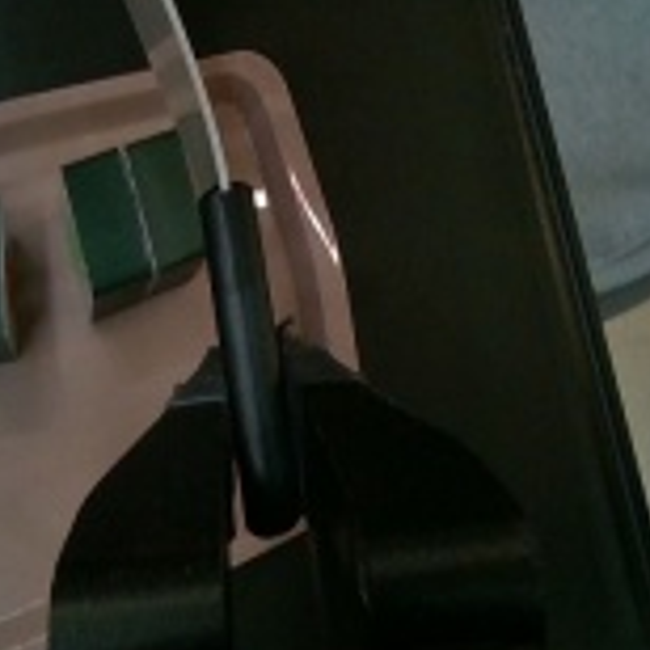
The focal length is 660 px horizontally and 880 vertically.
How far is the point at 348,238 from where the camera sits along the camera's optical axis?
0.299 metres

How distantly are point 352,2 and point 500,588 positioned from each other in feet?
0.900

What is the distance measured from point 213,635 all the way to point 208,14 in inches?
9.95

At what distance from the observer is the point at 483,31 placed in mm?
339

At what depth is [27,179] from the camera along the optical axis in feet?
0.785

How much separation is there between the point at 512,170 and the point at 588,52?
18.3 cm

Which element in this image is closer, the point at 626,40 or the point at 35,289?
the point at 35,289

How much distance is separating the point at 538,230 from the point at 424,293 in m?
0.071

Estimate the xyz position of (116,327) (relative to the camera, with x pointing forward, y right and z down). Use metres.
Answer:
(0.245, -0.079, 0.001)

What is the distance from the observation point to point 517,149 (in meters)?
0.339

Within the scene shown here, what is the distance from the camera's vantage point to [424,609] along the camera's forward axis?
0.249 ft

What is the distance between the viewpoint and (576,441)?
0.331 metres

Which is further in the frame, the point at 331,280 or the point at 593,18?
the point at 593,18

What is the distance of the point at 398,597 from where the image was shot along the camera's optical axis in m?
0.076

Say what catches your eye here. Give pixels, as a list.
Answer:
- knife (158,14)

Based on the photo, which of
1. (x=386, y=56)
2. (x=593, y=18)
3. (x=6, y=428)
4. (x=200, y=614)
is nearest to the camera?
(x=200, y=614)

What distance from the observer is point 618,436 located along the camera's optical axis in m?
0.342

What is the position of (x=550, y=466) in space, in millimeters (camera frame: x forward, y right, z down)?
(324, 104, 49)
